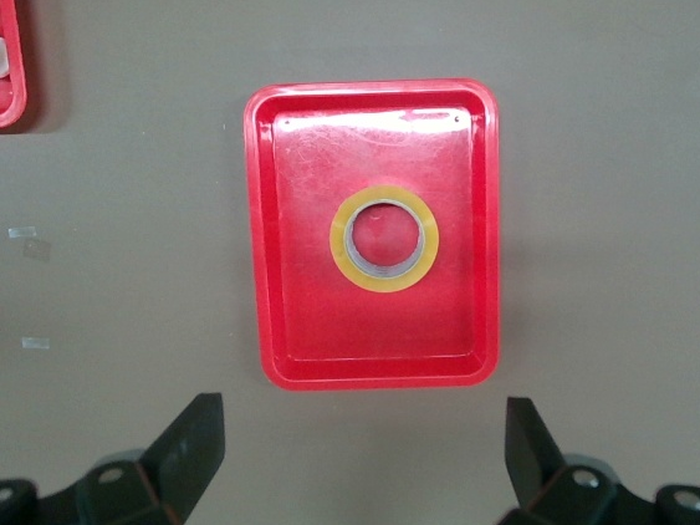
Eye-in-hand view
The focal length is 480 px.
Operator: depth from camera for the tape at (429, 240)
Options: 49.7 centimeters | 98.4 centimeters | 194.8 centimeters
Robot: 49.7 centimeters
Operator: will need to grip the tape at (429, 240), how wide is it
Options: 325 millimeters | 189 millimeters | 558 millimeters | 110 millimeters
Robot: 110 millimeters
